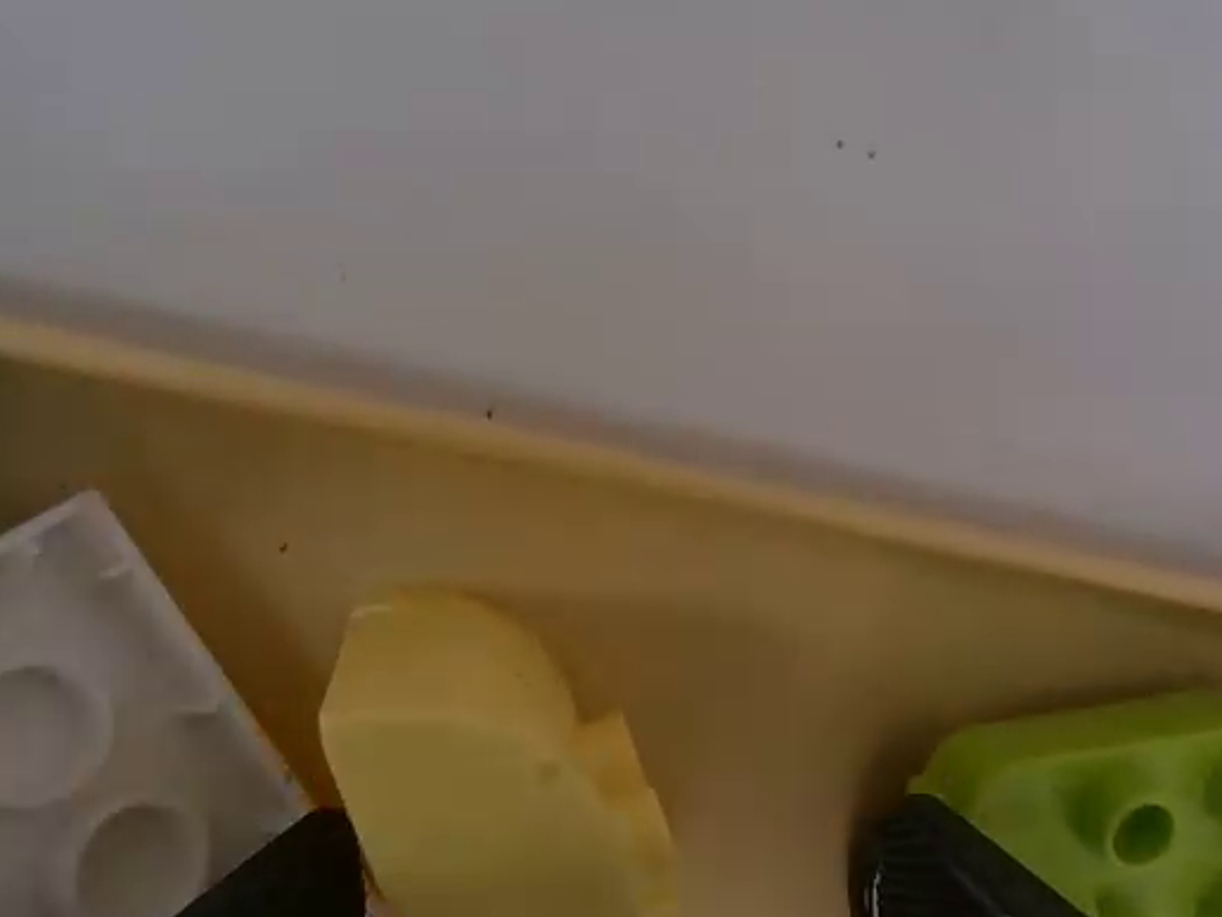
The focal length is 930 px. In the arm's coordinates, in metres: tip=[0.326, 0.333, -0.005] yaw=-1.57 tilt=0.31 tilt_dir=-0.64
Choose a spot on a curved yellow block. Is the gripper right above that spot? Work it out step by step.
Curved yellow block: at (510, 868)
Going straight down, the gripper lands at: (626, 854)
Gap right in the image ~ -0.012 m
Gap up in the image ~ 0.007 m
Image right, in the arm's axes = (cos(yaw), sin(yaw)) = (cos(-1.57), sin(-1.57)) = (0.001, -1.000)
Image up, in the arm's axes = (-sin(yaw), cos(yaw)) = (1.000, 0.001)
Move = gap right * image right + gap up * image up = -0.012 * (0.001, -1.000) + 0.007 * (1.000, 0.001) = (0.007, 0.012) m
New position = tip + move = (0.326, 0.333) + (0.007, 0.012) = (0.333, 0.345) m
Distance to move = sqrt(0.007**2 + 0.012**2) = 0.014 m
Lined up (within 0.02 m)? 0.014 < 0.02, so yes
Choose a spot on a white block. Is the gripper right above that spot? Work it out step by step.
White block: at (93, 759)
Going straight down, the gripper lands at: (626, 854)
Gap right in the image ~ -0.051 m
Gap up in the image ~ 0.013 m
Image right, in the arm's axes = (cos(yaw), sin(yaw)) = (cos(-1.57), sin(-1.57)) = (0.001, -1.000)
Image up, in the arm's axes = (-sin(yaw), cos(yaw)) = (1.000, 0.001)
Move = gap right * image right + gap up * image up = -0.051 * (0.001, -1.000) + 0.013 * (1.000, 0.001) = (0.013, 0.051) m
New position = tip + move = (0.326, 0.333) + (0.013, 0.051) = (0.339, 0.384) m
Distance to move = sqrt(0.013**2 + 0.051**2) = 0.053 m
Lined up (within 0.02 m)? 0.053 >= 0.02, so no
